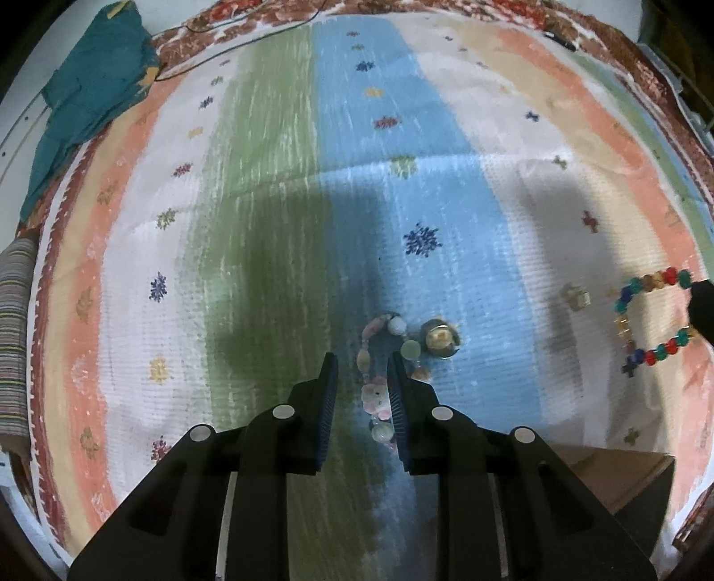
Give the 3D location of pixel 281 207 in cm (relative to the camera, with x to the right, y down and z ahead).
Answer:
(-5.4, -5.9, 17.3)

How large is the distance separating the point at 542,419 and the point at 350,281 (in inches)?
5.63

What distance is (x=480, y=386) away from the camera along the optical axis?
0.442ft

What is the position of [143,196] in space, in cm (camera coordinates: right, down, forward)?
(-20.8, -9.4, 18.8)

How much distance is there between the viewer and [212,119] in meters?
0.213

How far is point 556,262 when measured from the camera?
0.148 metres

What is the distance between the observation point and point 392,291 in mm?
153

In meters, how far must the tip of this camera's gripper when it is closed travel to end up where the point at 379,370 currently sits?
0.014

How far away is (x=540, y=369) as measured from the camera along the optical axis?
13.3 centimetres

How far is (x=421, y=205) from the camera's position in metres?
0.167

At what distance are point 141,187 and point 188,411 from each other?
8.67 inches

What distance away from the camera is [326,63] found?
0.230 metres

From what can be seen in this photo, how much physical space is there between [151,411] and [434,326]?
0.637 ft

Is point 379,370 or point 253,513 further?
point 379,370

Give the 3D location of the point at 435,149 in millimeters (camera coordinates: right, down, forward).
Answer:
(55, -108, 178)

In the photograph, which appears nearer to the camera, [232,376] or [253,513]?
[253,513]

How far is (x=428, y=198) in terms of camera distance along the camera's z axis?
0.551 feet

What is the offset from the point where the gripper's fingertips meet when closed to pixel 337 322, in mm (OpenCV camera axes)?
(-13, -20, 18)

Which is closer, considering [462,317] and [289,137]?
[462,317]

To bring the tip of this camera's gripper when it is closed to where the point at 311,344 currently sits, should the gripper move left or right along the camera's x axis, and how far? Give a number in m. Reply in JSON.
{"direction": "left", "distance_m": 0.027}

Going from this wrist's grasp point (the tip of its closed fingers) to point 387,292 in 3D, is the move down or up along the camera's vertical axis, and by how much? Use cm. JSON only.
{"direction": "up", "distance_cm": 3.6}

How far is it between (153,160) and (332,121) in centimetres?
19.9

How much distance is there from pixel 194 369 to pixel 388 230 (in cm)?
14.8

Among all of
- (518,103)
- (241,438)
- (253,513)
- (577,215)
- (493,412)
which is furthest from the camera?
(518,103)

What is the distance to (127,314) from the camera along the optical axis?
0.155m

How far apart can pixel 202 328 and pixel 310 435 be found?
11.8 centimetres

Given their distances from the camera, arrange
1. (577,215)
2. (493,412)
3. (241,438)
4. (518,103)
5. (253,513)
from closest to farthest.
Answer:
(253,513) < (241,438) < (493,412) < (577,215) < (518,103)
